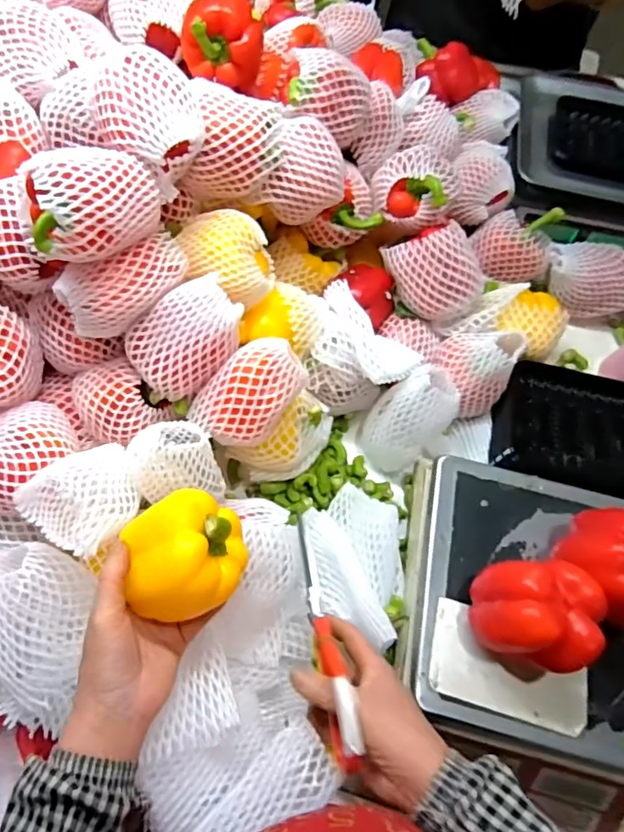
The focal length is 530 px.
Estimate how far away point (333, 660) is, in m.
0.444
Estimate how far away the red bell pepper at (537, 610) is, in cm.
43.0
